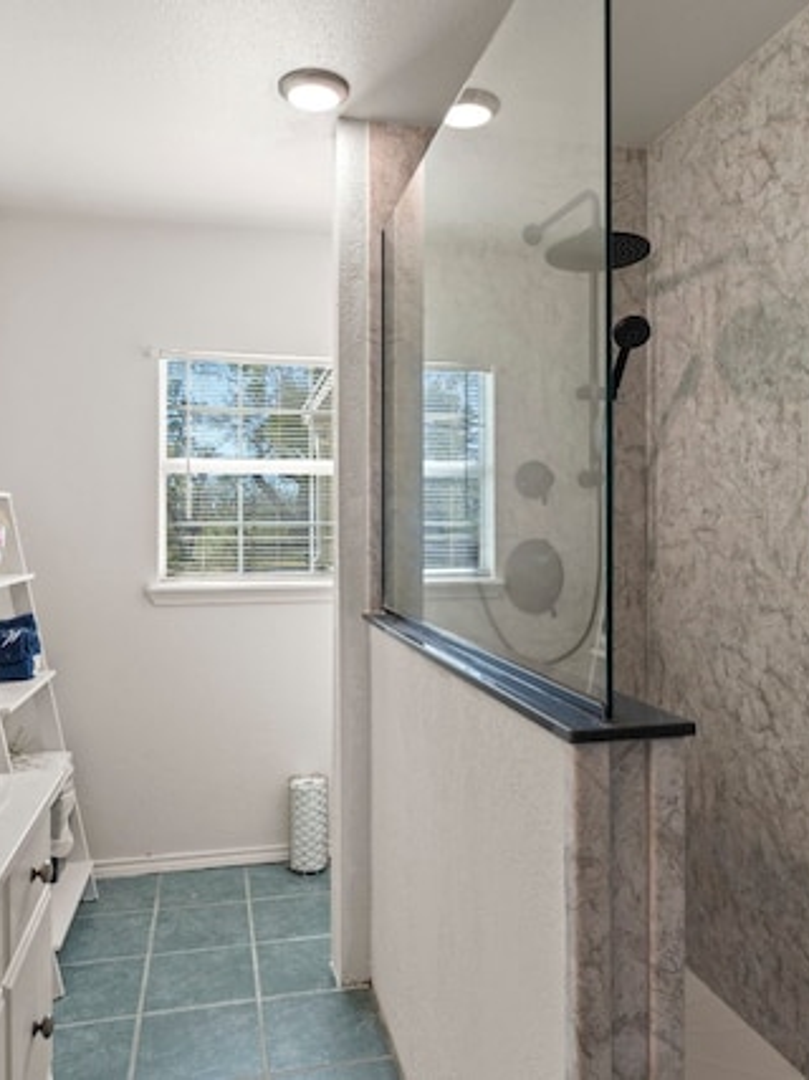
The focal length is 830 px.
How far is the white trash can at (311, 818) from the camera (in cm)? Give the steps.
Edges: (308, 774), (309, 874)
Actual span ~ 37.8 cm
Span in pixels = sqrt((309 - 308)**2 + (874 - 774)**2) = 100 px
Depth = focal length * actual span / span in pixels = 830 * 37.8 / 100 = 313.7 cm
